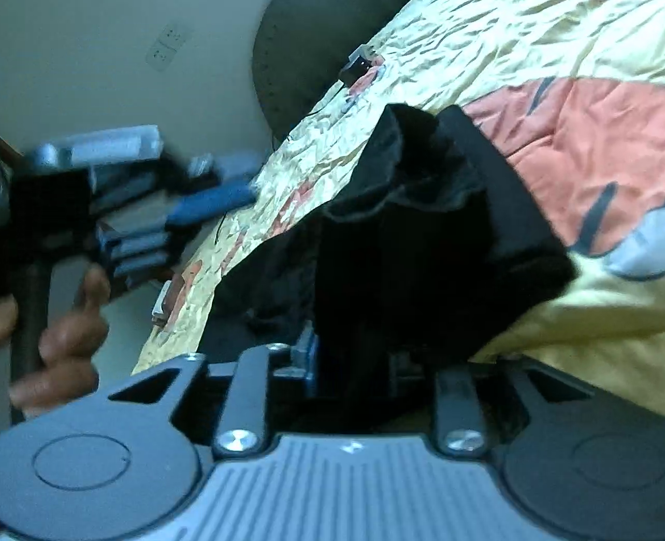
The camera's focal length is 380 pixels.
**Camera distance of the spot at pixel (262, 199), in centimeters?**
66.4 cm

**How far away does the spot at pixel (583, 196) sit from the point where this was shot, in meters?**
0.126 m

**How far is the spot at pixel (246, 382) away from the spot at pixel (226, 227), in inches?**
32.0 in

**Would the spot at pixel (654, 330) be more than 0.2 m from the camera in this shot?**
No

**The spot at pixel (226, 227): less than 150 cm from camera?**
Yes

